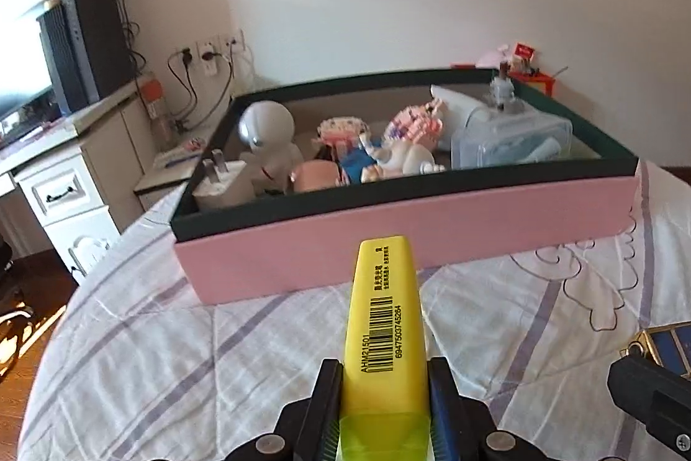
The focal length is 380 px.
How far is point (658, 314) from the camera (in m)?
0.174
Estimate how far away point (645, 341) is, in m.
0.103
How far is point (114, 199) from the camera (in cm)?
89.5
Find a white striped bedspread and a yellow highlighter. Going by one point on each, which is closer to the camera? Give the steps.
White striped bedspread: at (146, 372), depth ≈ 16.9 cm
Yellow highlighter: at (383, 386), depth ≈ 10.8 cm
Comparison: 10.8 < 16.9
Closer to the camera: yellow highlighter
